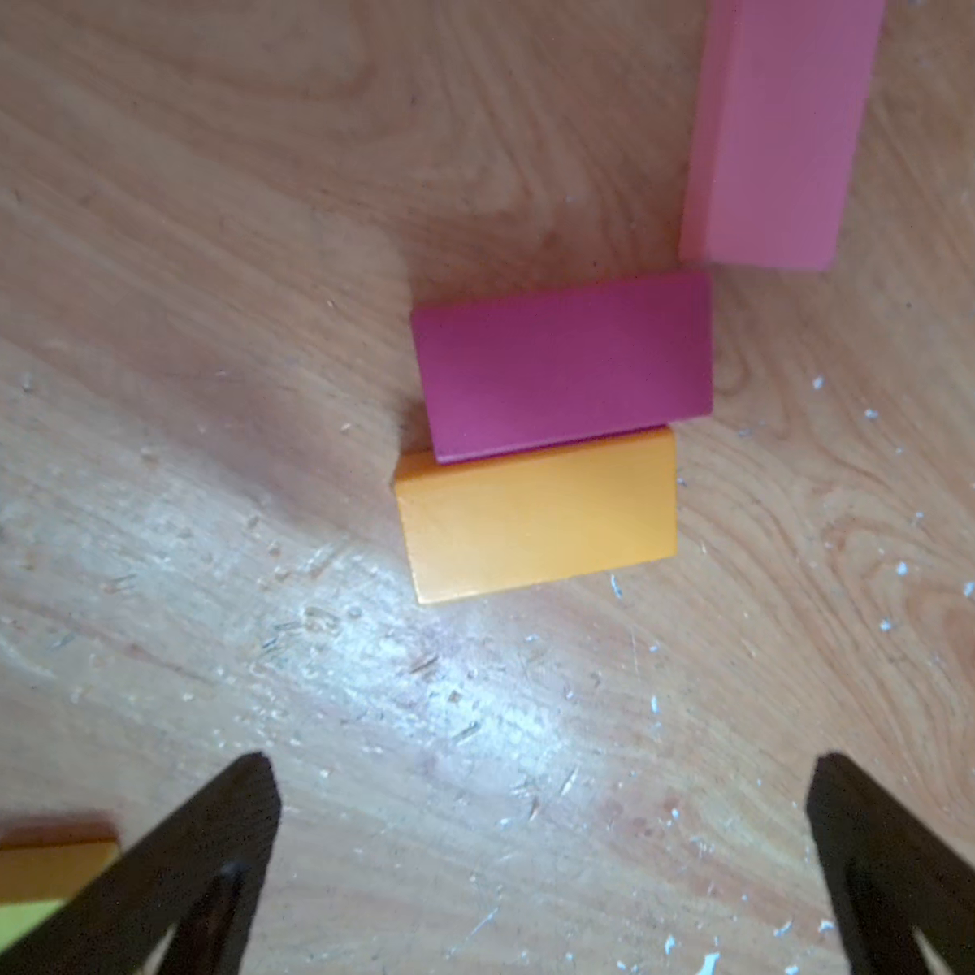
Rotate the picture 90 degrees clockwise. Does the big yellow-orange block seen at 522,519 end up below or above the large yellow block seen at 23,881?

below

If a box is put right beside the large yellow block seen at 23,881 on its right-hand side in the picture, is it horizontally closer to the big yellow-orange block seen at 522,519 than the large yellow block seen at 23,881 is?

yes

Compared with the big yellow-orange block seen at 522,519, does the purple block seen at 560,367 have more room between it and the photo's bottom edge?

yes

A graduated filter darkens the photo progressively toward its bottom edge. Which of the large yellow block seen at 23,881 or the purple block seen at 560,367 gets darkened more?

the large yellow block

